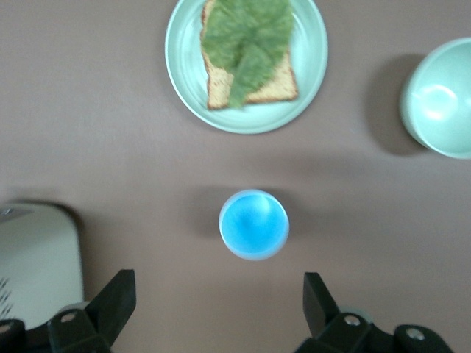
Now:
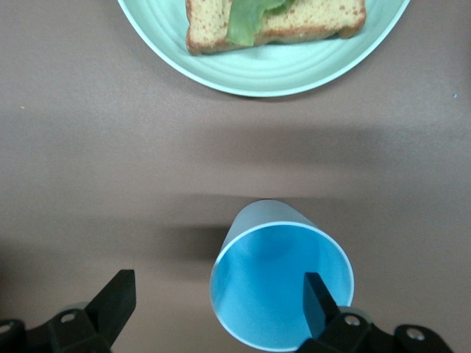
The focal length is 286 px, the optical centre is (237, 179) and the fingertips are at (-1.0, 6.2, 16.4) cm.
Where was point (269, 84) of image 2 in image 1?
[250, 125]
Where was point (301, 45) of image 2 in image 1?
[267, 105]
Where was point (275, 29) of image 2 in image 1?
[252, 99]
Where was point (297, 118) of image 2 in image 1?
[266, 144]
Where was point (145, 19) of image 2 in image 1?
[185, 93]
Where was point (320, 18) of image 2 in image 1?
[275, 94]
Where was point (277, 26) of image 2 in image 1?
[253, 98]
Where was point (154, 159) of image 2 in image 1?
[186, 166]
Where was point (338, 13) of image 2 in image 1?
[284, 92]
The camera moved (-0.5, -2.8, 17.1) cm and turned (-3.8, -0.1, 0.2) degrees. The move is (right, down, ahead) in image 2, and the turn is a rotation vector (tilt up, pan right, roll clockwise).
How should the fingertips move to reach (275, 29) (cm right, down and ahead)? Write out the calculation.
In image 1: (252, 99)
Lens distortion: small
Corrected for the turn = (252, 99) rotated by (3.8, 0.1, -0.2) degrees = (253, 78)
Disparity in y = 78 - 29 = 49 px
Pixels from centre = 78 - 179 = -101 px
Depth = (focal length * move down - pixels from centre * move ahead) / disparity = (286 * (-2.8) - (-101) * 17.1) / 49 = (-800.8 - (-1727.1)) / 49 = 926.3 / 49 = 18.9 cm
Right of the camera = (x - centre x) * depth / focal length = (275 - 237) * 18.9 / 286 = 2.5 cm
Down from the camera = (y - centre y) * depth / focal length = (29 - 179) * 18.9 / 286 = -9.9 cm
Offset = (right, down, depth) - fingertips = (2.5, -9.9, 18.9) - (-1.0, 6.2, 16.4) = (3.5, -16.1, 2.5) cm
Between the fingers? no
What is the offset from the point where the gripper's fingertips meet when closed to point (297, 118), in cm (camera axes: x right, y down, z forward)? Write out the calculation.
In image 1: (266, 144)
Lens distortion: small
Corrected for the turn = (266, 144) rotated by (3.8, 0.1, -0.2) degrees = (267, 124)
Disparity in x = 267 - 297 = -30 px
Pixels from centre = 267 - 237 = 30 px
Depth = (focal length * move right - pixels from centre * move ahead) / disparity = (286 * (-0.5) - 30 * 17.1) / (-30) = (-143 - 513) / (-30) = -656 / (-30) = 21.9 cm
Right of the camera = (x - centre x) * depth / focal length = (297 - 237) * 21.9 / 286 = 4.6 cm
Down from the camera = (y - centre y) * depth / focal length = (118 - 179) * 21.9 / 286 = -4.7 cm
Offset = (right, down, depth) - fingertips = (4.6, -4.7, 21.9) - (-1.0, 6.2, 16.4) = (5.6, -10.9, 5.5) cm
Between the fingers? no
